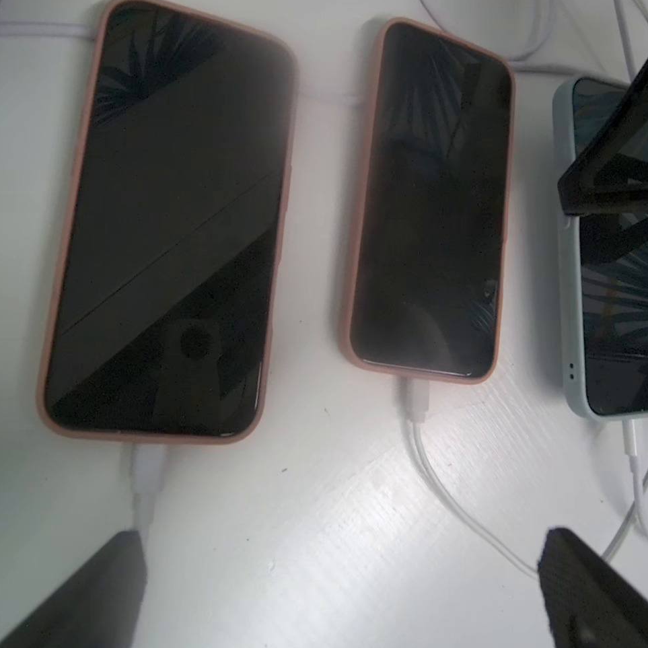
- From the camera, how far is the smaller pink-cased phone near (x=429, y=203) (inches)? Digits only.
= 7.8
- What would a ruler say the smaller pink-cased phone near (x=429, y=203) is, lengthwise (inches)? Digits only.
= 5.9
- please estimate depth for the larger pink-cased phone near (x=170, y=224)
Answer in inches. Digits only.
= 6.3
